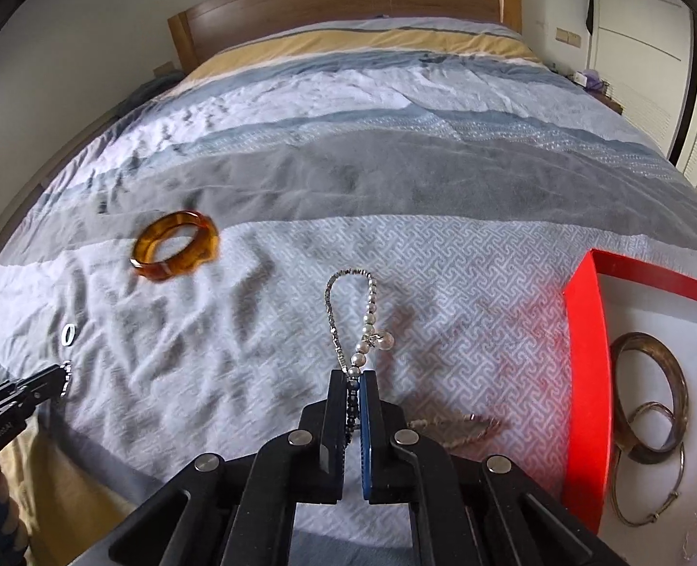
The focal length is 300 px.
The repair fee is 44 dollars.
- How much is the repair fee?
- The repair fee is 44 dollars.
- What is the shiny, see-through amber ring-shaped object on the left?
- It looks like a bangle.
- Distance of the spot at (377,221) from the lens? (Unit: mm)
- Approximately 194 millimeters.
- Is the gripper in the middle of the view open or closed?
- The gripper is closed.
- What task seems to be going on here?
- Putting jewellery into a box
- what's the real distance the red tray located at (585,360) to the spot at (154,361)
(Unit: mm)
- Best guess: 236 millimeters.
- Tell me whether the spot at (304,229) is closer to the camera than the red tray located at (585,360). Yes or no?
- No.
